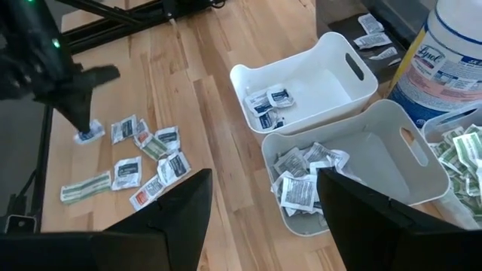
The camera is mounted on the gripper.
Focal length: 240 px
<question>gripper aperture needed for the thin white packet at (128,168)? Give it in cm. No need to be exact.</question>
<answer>5 centimeters.</answer>
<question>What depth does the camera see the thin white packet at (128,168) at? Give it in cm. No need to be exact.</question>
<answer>43 centimeters.</answer>
